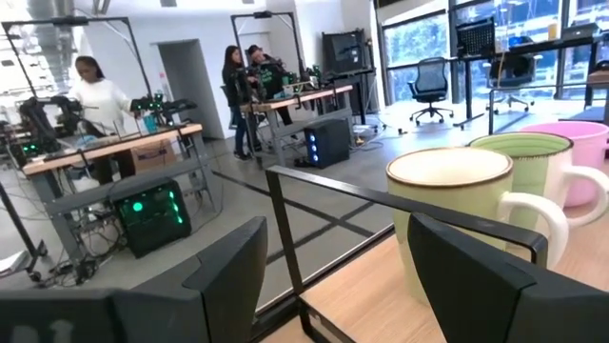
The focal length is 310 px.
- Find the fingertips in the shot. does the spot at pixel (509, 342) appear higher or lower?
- lower
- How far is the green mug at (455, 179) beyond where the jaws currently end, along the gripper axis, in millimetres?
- 117mm
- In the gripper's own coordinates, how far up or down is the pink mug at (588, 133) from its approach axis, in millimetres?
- down by 24mm
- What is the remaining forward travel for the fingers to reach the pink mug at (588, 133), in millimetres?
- 267mm
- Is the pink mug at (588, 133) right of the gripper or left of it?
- right
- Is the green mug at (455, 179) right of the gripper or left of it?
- right
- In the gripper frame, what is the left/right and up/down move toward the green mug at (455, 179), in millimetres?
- right by 99mm and down by 26mm
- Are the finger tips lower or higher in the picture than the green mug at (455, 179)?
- lower
